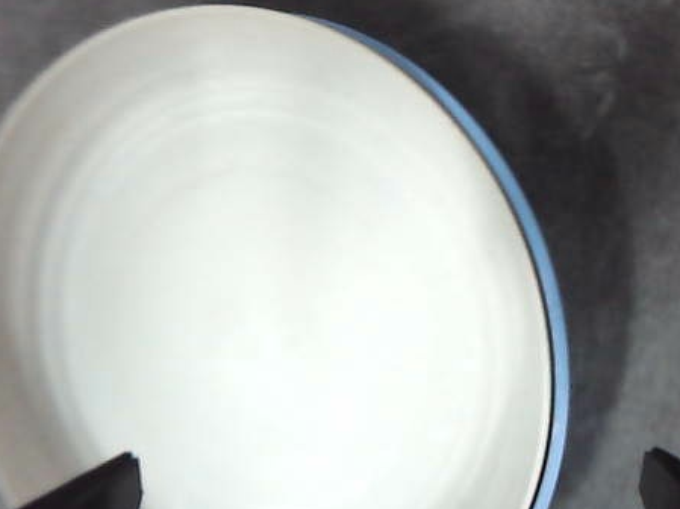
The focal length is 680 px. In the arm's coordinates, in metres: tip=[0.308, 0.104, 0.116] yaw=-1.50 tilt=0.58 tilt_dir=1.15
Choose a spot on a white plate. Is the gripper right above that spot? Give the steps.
White plate: pixel (246, 268)
Where the gripper would land: (525, 392)
Offset right in the picture ≈ -0.100 m
Offset up in the picture ≈ 0.030 m
Picture right, in the arm's axes = (cos(yaw), sin(yaw)) = (cos(-1.50), sin(-1.50)) = (0.071, -0.997)
Picture up, in the arm's axes = (-sin(yaw), cos(yaw)) = (0.997, 0.071)
Move = offset right × picture right + offset up × picture up = -0.100 × (0.071, -0.997) + 0.030 × (0.997, 0.071) = (0.023, 0.102) m
Target = tip + move = (0.308, 0.104) + (0.023, 0.102) = (0.331, 0.206) m
Distance to move = √(0.023² + 0.102²) = 0.105 m
Lined up (within 0.02 m)? 0.105 ≥ 0.02, so no
